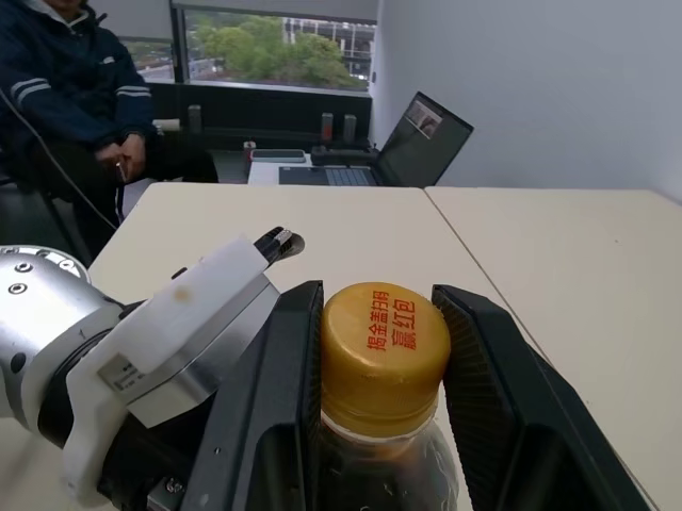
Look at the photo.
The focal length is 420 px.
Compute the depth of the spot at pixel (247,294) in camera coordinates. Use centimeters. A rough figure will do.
11 cm
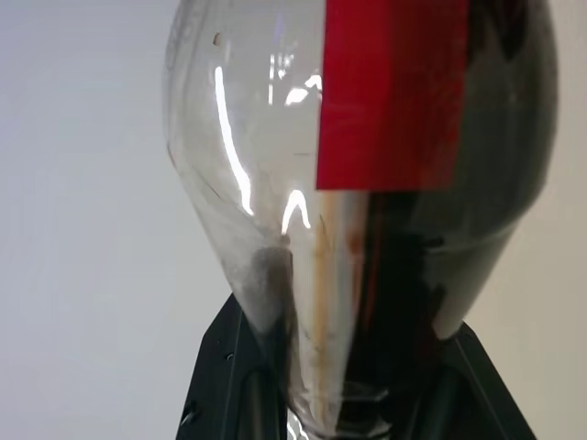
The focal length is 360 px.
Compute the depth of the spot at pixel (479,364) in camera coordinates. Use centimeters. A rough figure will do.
7 cm
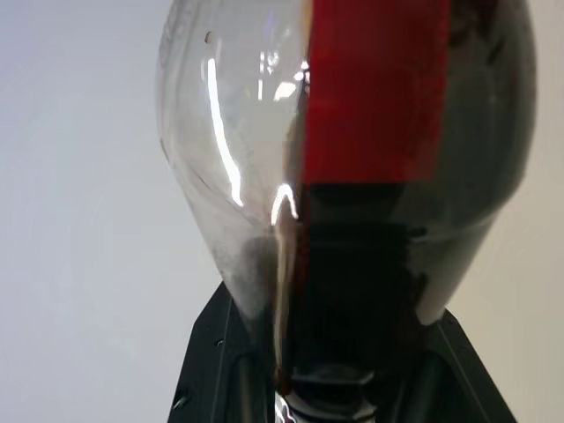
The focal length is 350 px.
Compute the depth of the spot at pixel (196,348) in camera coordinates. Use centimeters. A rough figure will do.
6 cm
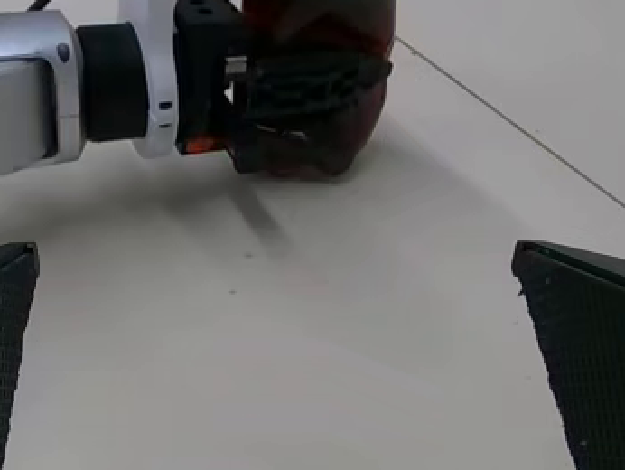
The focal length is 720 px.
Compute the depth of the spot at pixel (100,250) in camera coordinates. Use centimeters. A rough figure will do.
30 cm
